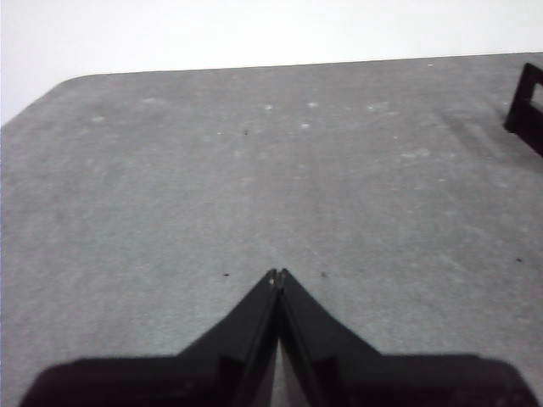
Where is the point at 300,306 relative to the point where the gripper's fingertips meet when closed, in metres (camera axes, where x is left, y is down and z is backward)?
(-0.006, 0.000, 0.032)

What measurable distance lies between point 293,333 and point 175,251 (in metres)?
0.244

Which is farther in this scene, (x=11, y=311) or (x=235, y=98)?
(x=235, y=98)

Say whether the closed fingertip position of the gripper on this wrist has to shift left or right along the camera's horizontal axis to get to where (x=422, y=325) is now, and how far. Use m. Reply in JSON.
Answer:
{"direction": "right", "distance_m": 0.094}

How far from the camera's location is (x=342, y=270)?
29.3 centimetres

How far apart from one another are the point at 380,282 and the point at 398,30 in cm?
57.8

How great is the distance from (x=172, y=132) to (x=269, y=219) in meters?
0.228

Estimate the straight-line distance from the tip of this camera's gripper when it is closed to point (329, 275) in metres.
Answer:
0.163

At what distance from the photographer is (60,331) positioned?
258 mm

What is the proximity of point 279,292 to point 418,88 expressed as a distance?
1.846 feet

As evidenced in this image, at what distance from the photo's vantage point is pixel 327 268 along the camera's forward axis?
0.970ft

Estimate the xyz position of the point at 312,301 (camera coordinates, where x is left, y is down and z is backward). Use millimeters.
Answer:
(-9, 26, -102)

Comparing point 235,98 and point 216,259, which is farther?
point 235,98

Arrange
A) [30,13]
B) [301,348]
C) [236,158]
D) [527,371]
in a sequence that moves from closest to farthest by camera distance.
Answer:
[301,348] < [527,371] < [236,158] < [30,13]

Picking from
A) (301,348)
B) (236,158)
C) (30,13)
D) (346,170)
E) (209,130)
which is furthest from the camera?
(30,13)

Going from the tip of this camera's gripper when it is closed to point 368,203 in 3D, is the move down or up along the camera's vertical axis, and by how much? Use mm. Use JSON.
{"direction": "up", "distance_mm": 28}

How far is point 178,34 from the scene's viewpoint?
69.1 centimetres

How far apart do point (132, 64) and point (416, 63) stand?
0.516m

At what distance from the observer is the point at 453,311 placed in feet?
0.848

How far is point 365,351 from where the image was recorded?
0.080 m

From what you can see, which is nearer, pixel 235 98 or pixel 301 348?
pixel 301 348

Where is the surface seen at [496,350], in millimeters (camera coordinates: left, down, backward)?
(-133, 89, -234)

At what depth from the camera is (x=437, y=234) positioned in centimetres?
32.1

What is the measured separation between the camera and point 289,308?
10.0 cm

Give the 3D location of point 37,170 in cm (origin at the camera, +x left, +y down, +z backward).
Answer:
(26.8, -3.8, -43.3)

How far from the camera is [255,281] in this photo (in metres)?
0.287

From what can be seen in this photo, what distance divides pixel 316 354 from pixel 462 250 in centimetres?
26.6
